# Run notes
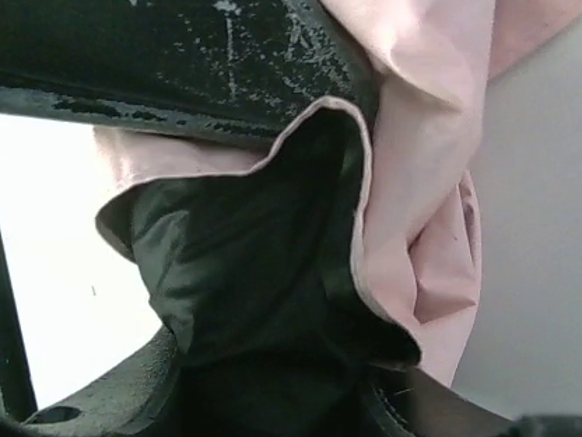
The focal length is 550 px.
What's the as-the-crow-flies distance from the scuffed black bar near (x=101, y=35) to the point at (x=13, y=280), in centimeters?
24.4 centimeters
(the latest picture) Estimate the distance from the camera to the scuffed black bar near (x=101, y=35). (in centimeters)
8.2 centimeters
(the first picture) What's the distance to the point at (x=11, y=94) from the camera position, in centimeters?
8.0 centimeters
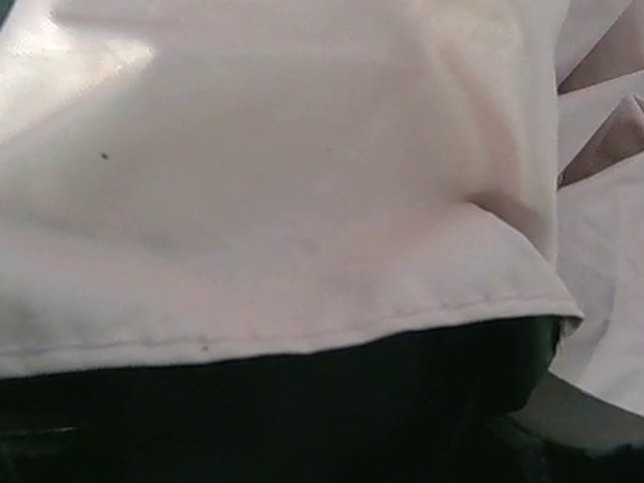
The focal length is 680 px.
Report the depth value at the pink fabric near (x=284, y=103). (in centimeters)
7.3 centimeters
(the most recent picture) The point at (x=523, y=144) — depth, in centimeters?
7.8 centimeters
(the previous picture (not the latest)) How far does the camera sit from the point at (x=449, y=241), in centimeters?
11.6 centimeters
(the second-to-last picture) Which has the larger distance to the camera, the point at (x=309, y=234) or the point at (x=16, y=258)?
the point at (x=16, y=258)
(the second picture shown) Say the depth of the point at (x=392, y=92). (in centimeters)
7.6 centimeters
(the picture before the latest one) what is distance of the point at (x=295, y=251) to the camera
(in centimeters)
9.0 centimeters
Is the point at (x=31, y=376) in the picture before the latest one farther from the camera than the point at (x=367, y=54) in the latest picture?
yes
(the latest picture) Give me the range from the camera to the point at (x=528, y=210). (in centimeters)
8.1 centimeters
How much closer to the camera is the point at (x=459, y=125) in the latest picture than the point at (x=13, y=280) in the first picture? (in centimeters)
20.8 centimeters
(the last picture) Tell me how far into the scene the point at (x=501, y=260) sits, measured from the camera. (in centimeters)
7.6 centimeters
